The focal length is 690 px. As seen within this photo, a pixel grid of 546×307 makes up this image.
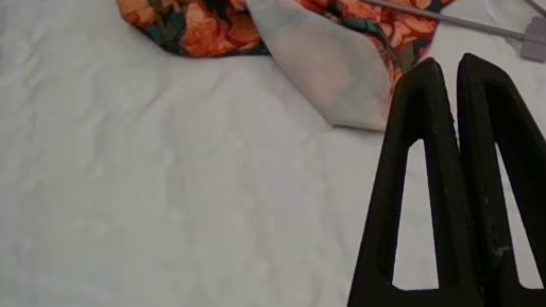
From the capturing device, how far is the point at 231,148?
2.242 feet

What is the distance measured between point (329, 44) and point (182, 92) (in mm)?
159

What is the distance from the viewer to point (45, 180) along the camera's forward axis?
2.246 feet

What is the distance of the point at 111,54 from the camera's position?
2.523ft

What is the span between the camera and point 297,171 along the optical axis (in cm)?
65.8

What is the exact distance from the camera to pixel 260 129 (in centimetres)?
69.1

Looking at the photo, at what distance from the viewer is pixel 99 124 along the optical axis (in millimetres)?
716

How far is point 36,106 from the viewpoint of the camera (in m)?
0.737

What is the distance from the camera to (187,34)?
2.411ft

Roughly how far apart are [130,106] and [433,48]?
322mm

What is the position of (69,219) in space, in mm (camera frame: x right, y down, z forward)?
(-177, 57, 657)

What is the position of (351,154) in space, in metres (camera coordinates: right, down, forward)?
(0.077, 0.001, 0.661)

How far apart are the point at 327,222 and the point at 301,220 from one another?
0.024 m

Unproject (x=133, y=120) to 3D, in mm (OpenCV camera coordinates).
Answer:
(-135, -34, 715)

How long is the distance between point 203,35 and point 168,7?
4.8 centimetres

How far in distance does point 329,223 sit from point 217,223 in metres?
0.101

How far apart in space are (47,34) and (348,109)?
0.352 metres

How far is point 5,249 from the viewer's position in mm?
649
